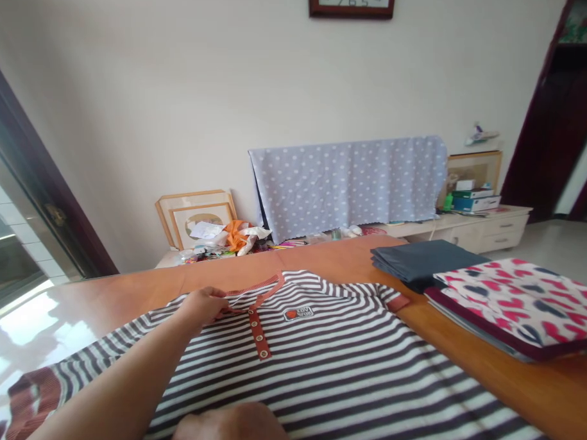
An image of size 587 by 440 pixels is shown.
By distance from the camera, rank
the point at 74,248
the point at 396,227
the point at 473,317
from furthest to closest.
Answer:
the point at 396,227, the point at 74,248, the point at 473,317

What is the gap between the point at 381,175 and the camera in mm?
1416

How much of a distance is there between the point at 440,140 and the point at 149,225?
2.051m

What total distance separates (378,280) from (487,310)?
0.225m

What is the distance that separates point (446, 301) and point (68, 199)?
155.6 cm

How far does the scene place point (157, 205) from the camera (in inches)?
48.92

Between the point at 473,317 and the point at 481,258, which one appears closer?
the point at 473,317

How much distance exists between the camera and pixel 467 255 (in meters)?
0.533

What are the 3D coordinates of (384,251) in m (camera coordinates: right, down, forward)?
(0.228, 0.106, 0.550)

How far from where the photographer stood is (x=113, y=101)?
0.945 meters

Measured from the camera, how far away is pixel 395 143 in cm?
136.8

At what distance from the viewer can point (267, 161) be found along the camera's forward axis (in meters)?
1.103

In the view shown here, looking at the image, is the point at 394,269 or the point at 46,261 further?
the point at 46,261

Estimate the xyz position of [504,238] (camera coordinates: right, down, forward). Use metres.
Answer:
(1.795, 0.215, 1.991)

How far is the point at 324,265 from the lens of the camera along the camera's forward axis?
61.3 cm

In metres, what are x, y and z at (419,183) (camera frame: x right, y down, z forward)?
(0.871, -0.337, 1.561)

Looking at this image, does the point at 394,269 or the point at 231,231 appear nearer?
the point at 394,269

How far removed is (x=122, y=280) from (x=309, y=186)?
3.499 ft

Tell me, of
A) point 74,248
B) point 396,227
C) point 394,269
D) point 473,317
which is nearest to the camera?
point 473,317

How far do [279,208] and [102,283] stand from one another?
90.8 cm

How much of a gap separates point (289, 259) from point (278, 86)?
4.701 ft

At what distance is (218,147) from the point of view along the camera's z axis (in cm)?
124.6

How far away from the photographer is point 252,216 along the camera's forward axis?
139.8 centimetres
